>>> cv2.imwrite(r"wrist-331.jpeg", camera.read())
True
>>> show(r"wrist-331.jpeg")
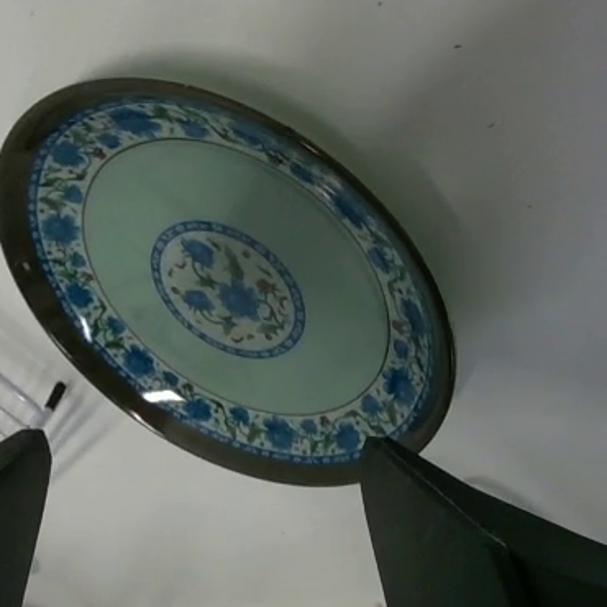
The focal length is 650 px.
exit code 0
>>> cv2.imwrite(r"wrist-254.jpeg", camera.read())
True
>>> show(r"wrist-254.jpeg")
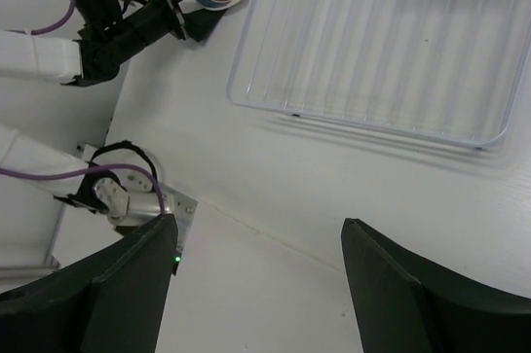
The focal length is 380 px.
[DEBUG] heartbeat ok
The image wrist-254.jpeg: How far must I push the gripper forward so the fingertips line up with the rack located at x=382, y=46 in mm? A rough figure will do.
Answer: Roughly 348 mm
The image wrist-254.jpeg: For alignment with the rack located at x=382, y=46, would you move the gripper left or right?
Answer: Right
